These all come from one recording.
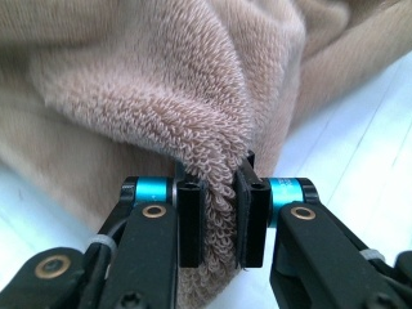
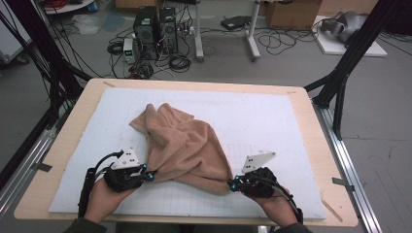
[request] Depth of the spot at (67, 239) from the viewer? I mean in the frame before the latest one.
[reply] 13.9 cm
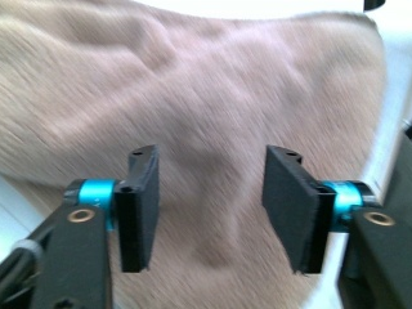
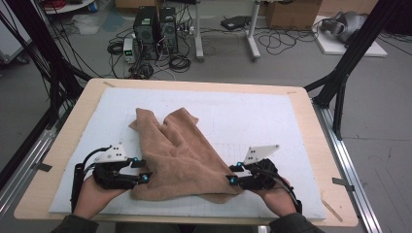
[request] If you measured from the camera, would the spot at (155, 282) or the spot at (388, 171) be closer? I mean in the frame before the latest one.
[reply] the spot at (155, 282)
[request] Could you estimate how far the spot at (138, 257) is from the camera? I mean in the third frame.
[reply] 7.6 cm
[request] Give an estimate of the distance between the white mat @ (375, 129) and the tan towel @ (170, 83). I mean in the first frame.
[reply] 15.9 cm
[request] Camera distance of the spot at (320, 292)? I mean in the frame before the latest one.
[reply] 16.8 cm
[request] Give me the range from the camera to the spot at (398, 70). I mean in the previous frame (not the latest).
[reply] 31.0 cm
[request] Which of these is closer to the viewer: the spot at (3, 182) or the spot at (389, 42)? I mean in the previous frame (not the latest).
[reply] the spot at (3, 182)
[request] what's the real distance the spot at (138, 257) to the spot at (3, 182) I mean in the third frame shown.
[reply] 14.3 cm
